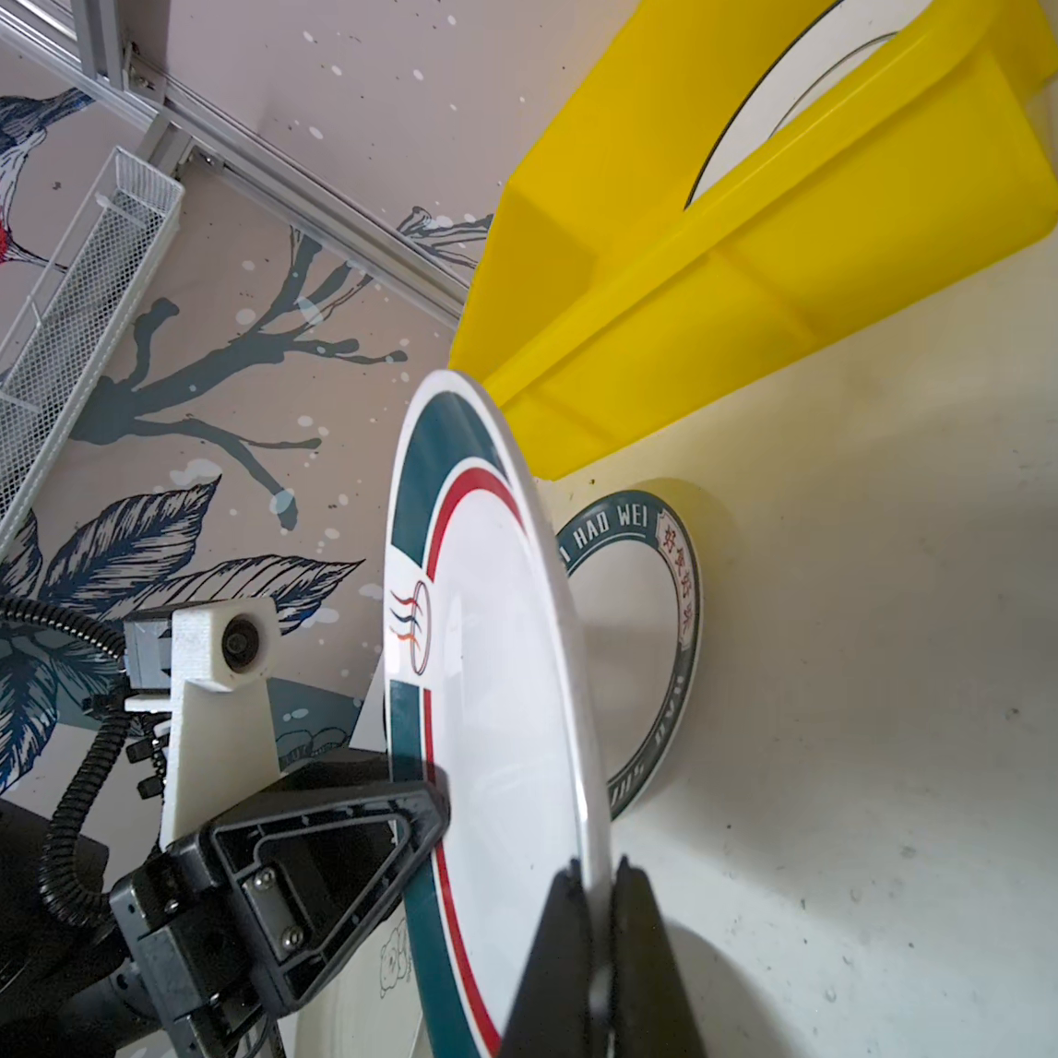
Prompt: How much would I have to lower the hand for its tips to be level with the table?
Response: 13.7 cm

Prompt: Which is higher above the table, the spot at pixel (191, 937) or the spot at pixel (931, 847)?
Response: the spot at pixel (191, 937)

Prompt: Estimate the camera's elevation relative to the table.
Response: 20.4 cm

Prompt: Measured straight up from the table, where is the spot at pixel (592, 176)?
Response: 5.2 cm

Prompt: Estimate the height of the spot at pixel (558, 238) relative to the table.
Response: 4.4 cm

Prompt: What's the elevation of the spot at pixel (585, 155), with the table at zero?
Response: 6.6 cm

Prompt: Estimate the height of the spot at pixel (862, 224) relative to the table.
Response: 5.2 cm

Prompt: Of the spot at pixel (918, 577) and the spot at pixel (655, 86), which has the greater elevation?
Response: the spot at pixel (655, 86)

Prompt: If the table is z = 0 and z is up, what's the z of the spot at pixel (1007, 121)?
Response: 5.6 cm

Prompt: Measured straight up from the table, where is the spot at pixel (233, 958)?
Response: 14.3 cm

